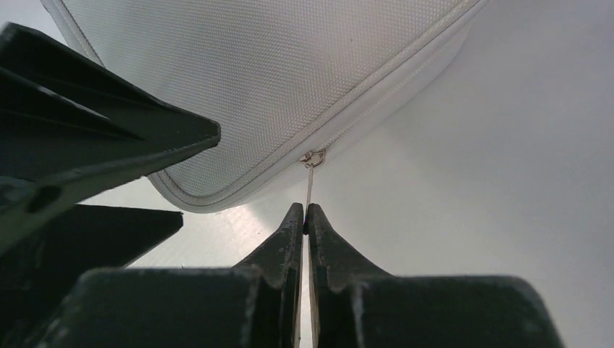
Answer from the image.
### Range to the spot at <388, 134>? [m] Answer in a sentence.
The spot at <388, 134> appears at a camera distance of 0.231 metres.

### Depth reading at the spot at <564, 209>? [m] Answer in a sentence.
Measured from the camera, the spot at <564, 209> is 0.202 metres away.

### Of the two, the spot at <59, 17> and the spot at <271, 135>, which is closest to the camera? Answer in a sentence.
Between the spot at <59, 17> and the spot at <271, 135>, the one more in the foreground is the spot at <271, 135>.

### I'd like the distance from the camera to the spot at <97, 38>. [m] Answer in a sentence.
Looking through the camera, the spot at <97, 38> is about 0.192 metres away.

